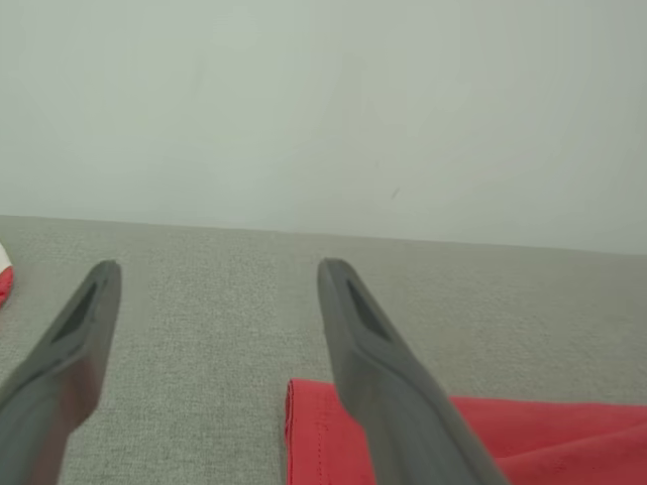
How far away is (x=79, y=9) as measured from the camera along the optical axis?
514 mm

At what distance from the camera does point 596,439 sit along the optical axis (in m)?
0.25

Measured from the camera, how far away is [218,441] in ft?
0.77

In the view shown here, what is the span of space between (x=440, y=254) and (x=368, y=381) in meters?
0.43

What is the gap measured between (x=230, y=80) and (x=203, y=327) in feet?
1.23

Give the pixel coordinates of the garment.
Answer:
(577, 482)

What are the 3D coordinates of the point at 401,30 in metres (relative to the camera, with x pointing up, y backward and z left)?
(0.249, -0.612, -0.088)

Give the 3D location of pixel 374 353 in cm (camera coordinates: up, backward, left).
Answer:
(-1.8, -8.3, -0.8)

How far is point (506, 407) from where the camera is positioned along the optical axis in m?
0.28

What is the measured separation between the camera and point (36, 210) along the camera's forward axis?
22.96 inches

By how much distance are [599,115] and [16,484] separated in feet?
2.58

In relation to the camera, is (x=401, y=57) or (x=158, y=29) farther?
(x=401, y=57)

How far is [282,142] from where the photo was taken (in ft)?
2.06

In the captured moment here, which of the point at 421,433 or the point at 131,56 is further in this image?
the point at 131,56

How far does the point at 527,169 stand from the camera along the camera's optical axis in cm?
72.0

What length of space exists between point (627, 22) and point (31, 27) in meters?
0.71

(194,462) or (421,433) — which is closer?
(421,433)

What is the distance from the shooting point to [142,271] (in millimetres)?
359
